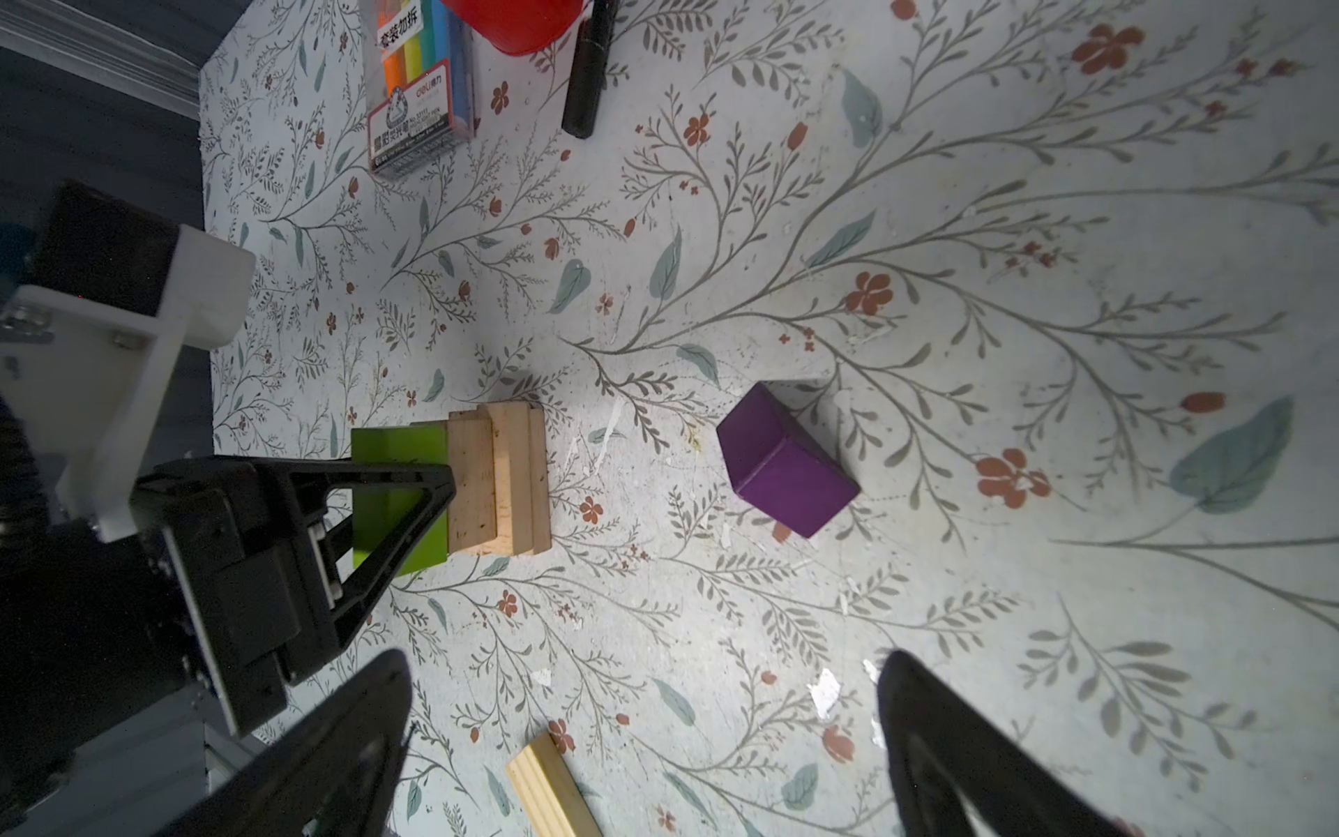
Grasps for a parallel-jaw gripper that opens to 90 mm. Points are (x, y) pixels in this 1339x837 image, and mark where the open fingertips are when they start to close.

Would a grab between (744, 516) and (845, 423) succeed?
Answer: Yes

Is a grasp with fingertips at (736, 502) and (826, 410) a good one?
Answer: Yes

